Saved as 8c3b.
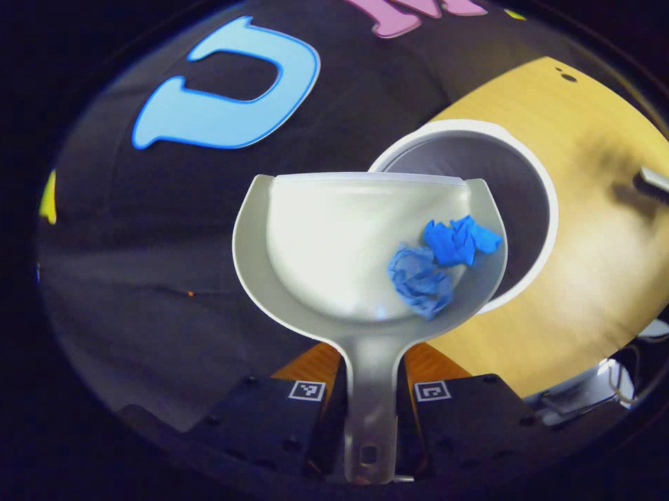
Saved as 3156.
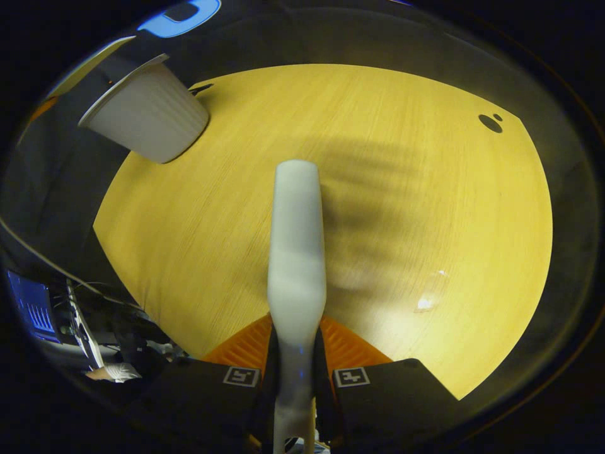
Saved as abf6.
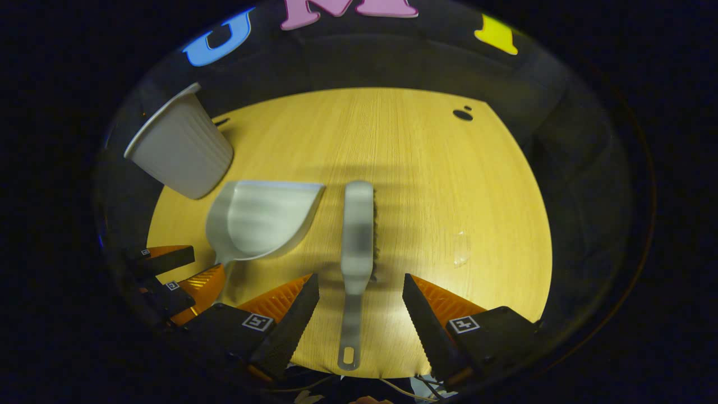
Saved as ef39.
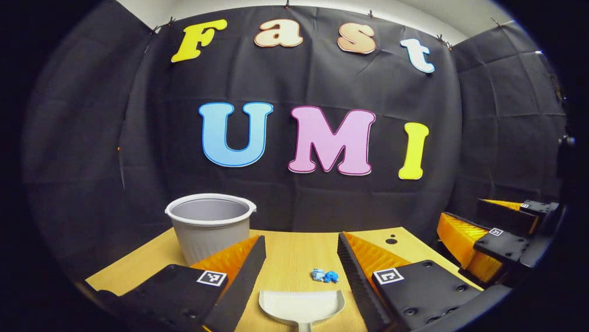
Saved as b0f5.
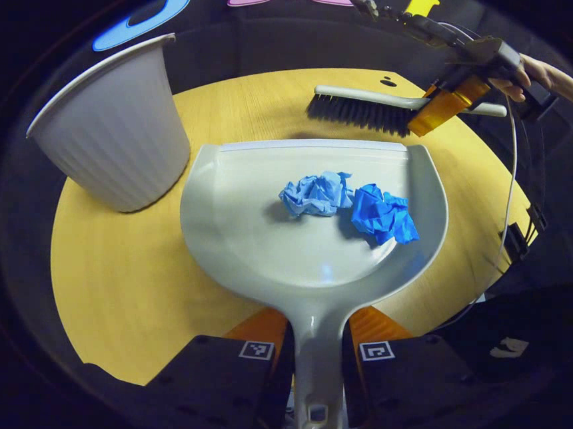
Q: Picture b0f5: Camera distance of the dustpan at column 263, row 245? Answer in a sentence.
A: In camera coordinates, the dustpan at column 263, row 245 has a depth of 14.9 cm.
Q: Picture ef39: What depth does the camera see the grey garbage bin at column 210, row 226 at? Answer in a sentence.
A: In camera coordinates, the grey garbage bin at column 210, row 226 has a depth of 33.9 cm.
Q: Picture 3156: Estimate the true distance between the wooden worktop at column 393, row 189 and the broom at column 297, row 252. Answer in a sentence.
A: The distance from the wooden worktop at column 393, row 189 to the broom at column 297, row 252 is 15.1 cm.
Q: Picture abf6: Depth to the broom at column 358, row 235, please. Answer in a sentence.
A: The camera is separated from the broom at column 358, row 235 by 19.1 cm.
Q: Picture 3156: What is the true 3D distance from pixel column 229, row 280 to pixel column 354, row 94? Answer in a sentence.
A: The direct distance between pixel column 229, row 280 and pixel column 354, row 94 works out to 36.6 cm.
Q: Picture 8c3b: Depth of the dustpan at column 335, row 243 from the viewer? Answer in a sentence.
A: The dustpan at column 335, row 243 has a depth from the camera of 15.2 cm.
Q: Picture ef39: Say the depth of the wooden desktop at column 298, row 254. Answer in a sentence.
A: The range from the camera to the wooden desktop at column 298, row 254 is 58.5 cm.
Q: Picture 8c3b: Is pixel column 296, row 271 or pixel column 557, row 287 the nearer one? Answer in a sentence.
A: Between pixel column 296, row 271 and pixel column 557, row 287, the one closer to the camera is pixel column 296, row 271.
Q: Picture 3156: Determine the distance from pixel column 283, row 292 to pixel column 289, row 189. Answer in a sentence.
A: Pixel column 283, row 292 and pixel column 289, row 189 sit about 7.3 cm from each other.
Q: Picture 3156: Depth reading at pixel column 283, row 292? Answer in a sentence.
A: Pixel column 283, row 292 appears at a camera distance of 10.2 cm.
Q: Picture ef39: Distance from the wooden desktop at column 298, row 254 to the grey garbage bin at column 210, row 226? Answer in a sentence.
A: The grey garbage bin at column 210, row 226 and the wooden desktop at column 298, row 254 are 37.3 cm apart.
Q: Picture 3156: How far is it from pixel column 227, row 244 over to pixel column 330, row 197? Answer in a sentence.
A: A string stretched from pixel column 227, row 244 to pixel column 330, row 197 would measure 14.0 cm.
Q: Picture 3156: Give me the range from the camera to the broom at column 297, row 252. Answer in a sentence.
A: By my estimate, the broom at column 297, row 252 is 11.1 cm from the camera.
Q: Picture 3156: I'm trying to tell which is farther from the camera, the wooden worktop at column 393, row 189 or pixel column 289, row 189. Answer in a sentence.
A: Between pixel column 289, row 189 and the wooden worktop at column 393, row 189, the one that lies farther from the camera is the wooden worktop at column 393, row 189.
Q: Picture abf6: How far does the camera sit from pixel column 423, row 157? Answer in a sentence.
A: In camera coordinates, pixel column 423, row 157 has a depth of 27.1 cm.
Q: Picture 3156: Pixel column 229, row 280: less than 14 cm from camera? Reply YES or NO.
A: NO.
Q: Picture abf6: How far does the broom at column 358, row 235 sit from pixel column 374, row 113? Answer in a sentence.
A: The actual distance between pixel column 374, row 113 and the broom at column 358, row 235 is close to 29.9 cm.
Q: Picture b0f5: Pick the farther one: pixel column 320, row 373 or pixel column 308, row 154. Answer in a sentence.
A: Between pixel column 320, row 373 and pixel column 308, row 154, the more distant from the lens is pixel column 308, row 154.
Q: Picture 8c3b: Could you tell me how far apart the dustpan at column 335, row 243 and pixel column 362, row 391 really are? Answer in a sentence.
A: The dustpan at column 335, row 243 and pixel column 362, row 391 sit about 10.5 cm from each other.
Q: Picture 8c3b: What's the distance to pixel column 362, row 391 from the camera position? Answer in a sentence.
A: The camera sees pixel column 362, row 391 at a depth of 8.7 cm.
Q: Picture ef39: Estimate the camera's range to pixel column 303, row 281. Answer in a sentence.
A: The distance between the lens and pixel column 303, row 281 is 42.9 cm.
